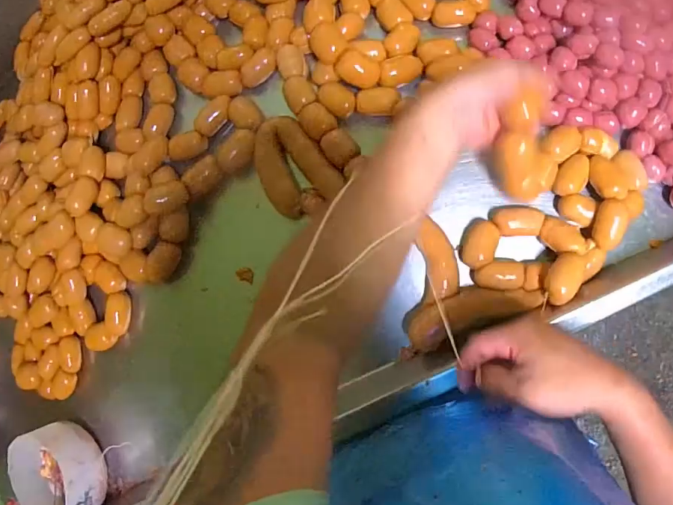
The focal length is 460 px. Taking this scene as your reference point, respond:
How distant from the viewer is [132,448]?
584 millimetres

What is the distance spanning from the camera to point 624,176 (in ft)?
1.499

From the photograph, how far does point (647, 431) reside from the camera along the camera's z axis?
0.272 m

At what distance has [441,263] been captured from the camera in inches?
19.99

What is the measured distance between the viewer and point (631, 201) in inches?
17.70

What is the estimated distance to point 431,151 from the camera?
37.5cm

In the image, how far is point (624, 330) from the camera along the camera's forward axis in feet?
3.787

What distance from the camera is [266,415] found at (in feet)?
0.790

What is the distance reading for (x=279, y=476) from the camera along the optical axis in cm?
20.6
